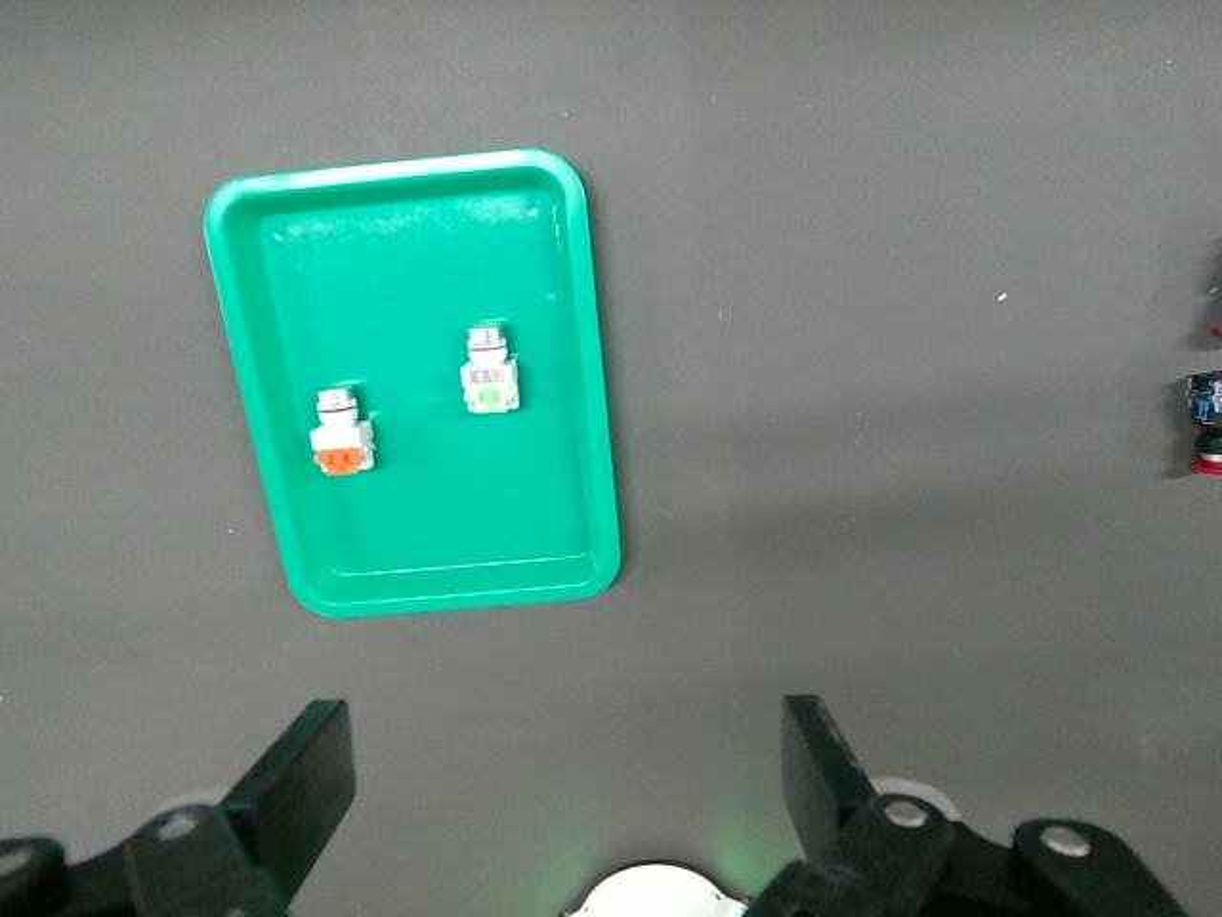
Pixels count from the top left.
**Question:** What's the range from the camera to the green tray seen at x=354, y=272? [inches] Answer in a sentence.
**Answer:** The z-distance from the camera to the green tray seen at x=354, y=272 is 21.1 inches.

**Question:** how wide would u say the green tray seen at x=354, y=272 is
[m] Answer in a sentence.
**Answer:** To fit around the green tray seen at x=354, y=272, the fingers should spread 0.262 meters.

